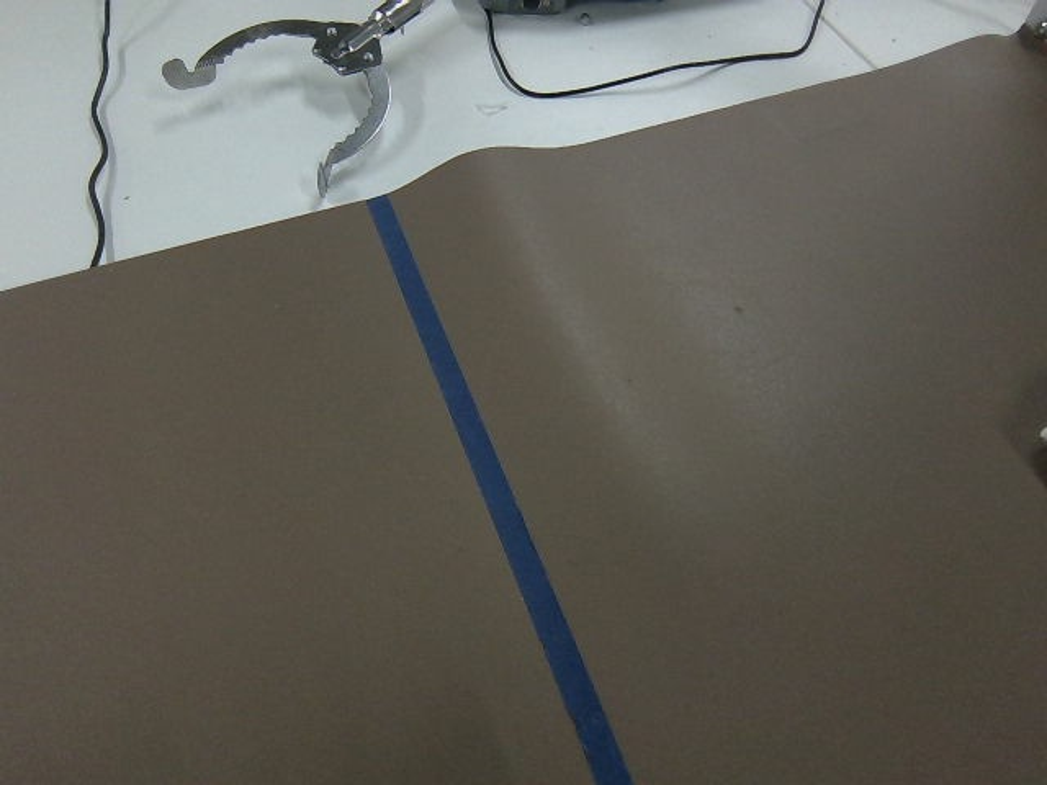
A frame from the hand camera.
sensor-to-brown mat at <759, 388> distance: 29.1 cm.
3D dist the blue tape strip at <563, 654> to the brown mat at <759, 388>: 12.6 cm.
